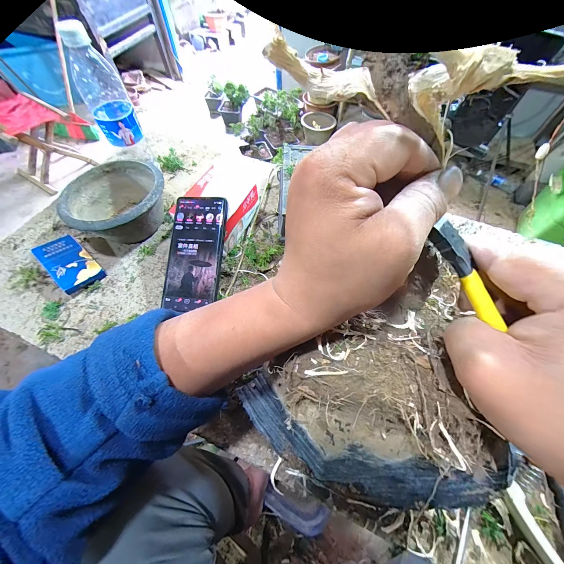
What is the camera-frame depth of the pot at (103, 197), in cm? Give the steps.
Opposite edges: (56, 202), (163, 202)
True size across the line of sight: about 17.5 cm
Size in the image = 163 - 56 = 107 px
Focal length: about 250 px
Depth = focal length * true size / size in the image = 250 * 17.5 / 107 = 40.9 cm
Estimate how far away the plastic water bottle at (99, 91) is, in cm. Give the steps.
Opposite edges: (70, 19), (126, 146)
True size across the line of sight: about 20.7 cm
Size in the image = sqrt((126 - 70)^2 + (146 - 19)^2) = 139 px
Depth = focal length * true size / size in the image = 250 * 20.7 / 139 = 37.2 cm
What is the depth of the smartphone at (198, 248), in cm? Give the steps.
Opposite edges: (203, 197), (187, 311)
True size across the line of sight: about 16.0 cm
Size in the image = sqrt((203 - 187)^2 + (311 - 197)^2) = 115 px
Depth = focal length * true size / size in the image = 250 * 16.0 / 115 = 34.8 cm
